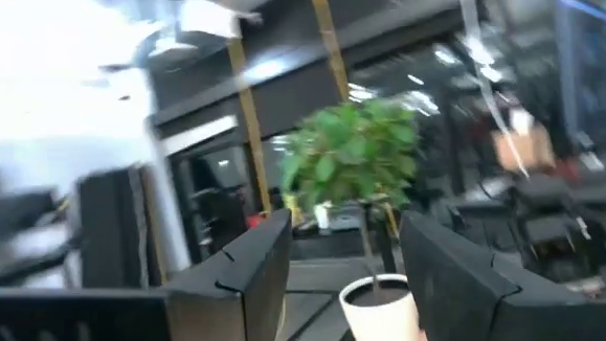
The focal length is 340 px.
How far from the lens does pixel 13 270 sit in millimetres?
2765

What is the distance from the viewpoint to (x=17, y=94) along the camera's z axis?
331.5 cm

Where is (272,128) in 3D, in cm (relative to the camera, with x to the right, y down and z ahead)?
(-30.6, -43.5, 348.3)

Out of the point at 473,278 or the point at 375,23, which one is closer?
the point at 473,278

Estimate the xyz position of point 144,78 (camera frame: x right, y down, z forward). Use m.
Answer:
(-1.906, -1.109, 4.151)

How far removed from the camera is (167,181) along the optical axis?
411.2 centimetres

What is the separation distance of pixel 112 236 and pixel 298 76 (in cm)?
252.8

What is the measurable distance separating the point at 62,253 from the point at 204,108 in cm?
191.4

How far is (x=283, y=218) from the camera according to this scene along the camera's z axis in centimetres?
9.7

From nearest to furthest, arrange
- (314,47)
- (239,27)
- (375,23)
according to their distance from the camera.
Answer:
(375,23) → (314,47) → (239,27)

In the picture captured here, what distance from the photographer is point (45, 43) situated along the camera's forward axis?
10.428 ft

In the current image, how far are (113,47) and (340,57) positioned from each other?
2307mm

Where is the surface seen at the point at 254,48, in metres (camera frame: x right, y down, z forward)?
(-0.493, -1.259, 3.501)

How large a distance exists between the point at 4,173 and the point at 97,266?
1.19 metres

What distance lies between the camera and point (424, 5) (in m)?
2.70

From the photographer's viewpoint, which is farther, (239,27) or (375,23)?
(239,27)

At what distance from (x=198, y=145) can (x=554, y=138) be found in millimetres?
3246

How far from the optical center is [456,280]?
6.8 cm

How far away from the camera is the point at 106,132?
3845mm

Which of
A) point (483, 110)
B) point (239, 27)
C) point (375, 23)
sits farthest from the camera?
point (239, 27)

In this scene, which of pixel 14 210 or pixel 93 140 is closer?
pixel 14 210

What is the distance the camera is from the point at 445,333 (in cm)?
7.5

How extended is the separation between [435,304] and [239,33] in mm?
3836
